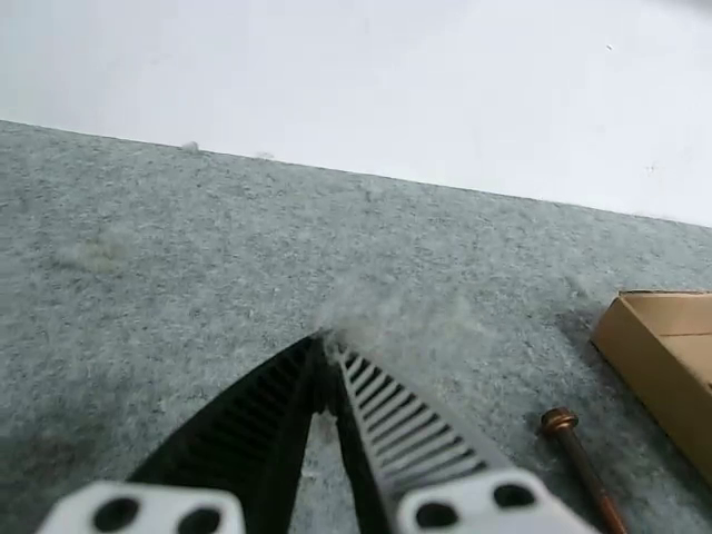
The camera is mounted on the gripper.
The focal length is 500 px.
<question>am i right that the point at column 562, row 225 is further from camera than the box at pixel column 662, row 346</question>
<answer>Yes.</answer>
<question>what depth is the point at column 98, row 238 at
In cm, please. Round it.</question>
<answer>Approx. 30 cm.</answer>
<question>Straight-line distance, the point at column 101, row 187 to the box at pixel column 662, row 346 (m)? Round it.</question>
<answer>Approx. 0.37 m.</answer>
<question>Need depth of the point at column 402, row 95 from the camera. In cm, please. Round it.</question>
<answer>Approx. 42 cm.</answer>
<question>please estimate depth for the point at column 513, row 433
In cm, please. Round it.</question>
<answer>Approx. 26 cm.</answer>
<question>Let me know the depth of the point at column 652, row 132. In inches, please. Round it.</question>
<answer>Approx. 19 in.</answer>
